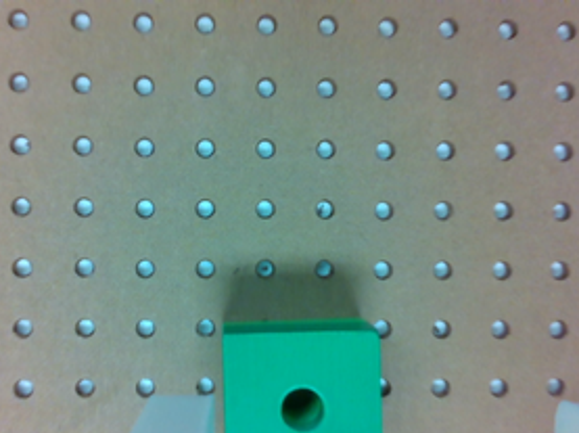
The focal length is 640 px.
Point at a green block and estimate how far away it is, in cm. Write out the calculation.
Pixel: (302, 379)
Edges: (224, 406), (381, 401)
Span in the image = sqrt((381 - 224)^2 + (406 - 401)^2) = 157 px
Physical span ≈ 6.0 cm
Distance = focal length * physical span / span in the image = 640 * 6.0 / 157 = 24.5 cm
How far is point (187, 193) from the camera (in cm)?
26.9
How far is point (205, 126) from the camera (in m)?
0.27
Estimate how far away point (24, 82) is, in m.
0.27
